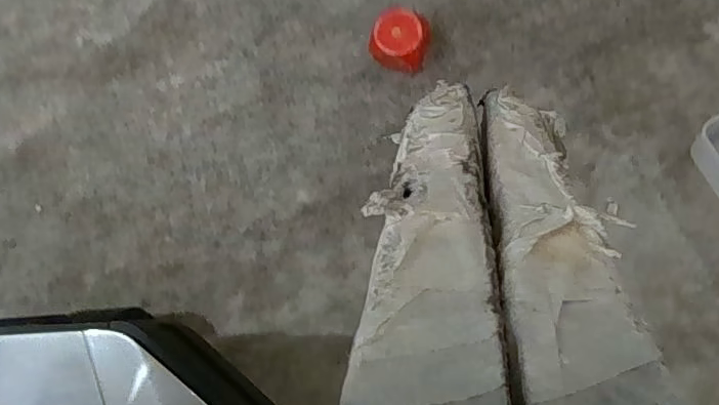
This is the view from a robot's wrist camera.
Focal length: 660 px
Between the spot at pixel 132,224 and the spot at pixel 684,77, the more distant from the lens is the spot at pixel 132,224.
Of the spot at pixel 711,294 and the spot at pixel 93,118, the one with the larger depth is the spot at pixel 93,118.
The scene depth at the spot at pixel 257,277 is 68.0 centimetres.
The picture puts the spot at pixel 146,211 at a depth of 70.9 centimetres.
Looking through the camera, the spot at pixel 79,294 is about 71.4 centimetres away.
